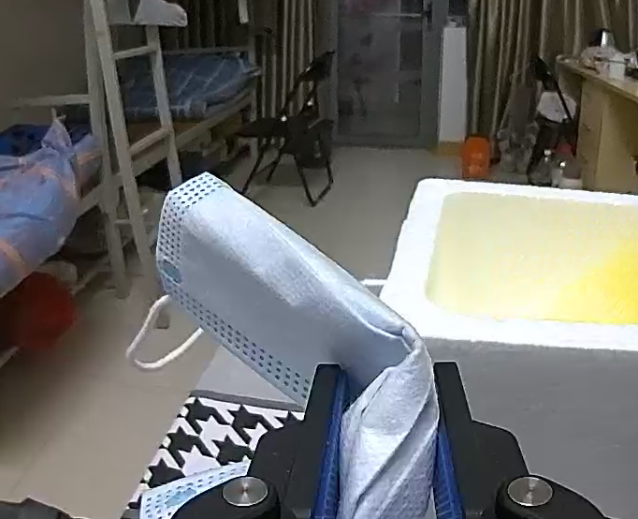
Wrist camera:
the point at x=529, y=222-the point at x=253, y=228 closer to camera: point at x=253, y=228
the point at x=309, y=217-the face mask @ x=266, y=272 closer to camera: face mask @ x=266, y=272
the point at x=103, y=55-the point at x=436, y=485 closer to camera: point at x=436, y=485
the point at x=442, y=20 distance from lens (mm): 3597
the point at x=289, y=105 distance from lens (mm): 3177
